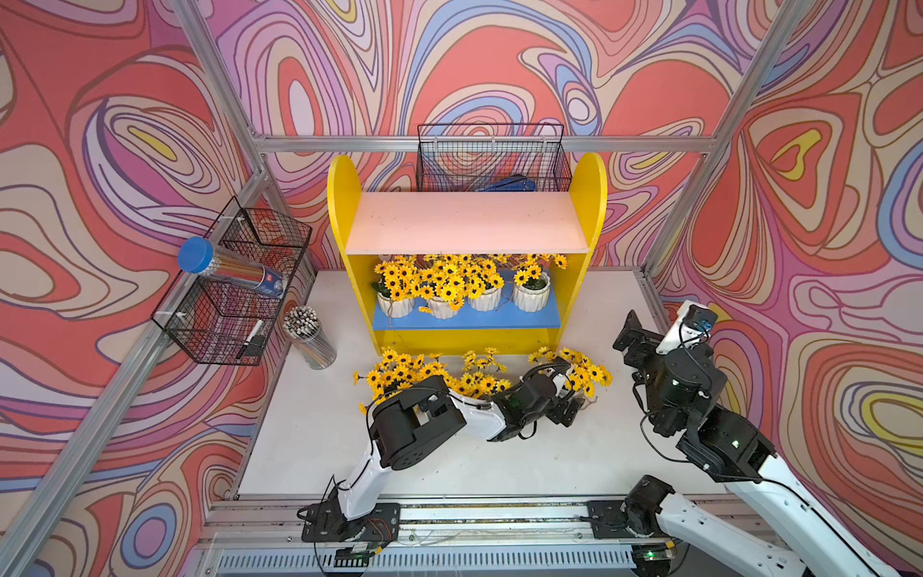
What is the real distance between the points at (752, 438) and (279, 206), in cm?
116.8
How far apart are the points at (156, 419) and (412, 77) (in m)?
0.878
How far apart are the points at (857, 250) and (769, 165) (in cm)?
27.4
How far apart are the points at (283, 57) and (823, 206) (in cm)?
113.0
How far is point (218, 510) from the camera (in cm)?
78.2
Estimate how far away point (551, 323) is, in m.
0.913
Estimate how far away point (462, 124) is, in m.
0.904
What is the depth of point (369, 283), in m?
0.852
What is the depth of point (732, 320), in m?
0.876
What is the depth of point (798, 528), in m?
0.413
